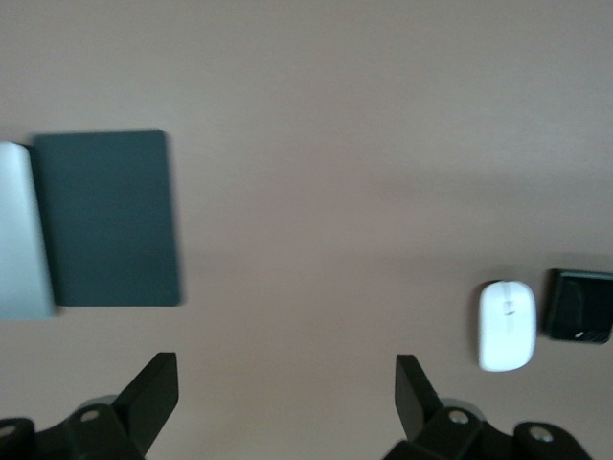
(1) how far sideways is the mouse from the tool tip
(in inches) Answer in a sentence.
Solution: With respect to the gripper tips, the lateral displacement of the mouse is 9.3 in to the right.
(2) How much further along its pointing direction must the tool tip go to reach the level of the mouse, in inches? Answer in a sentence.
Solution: Moving straight along its axis, the tool tip reaches the level of the mouse after 9.9 in.
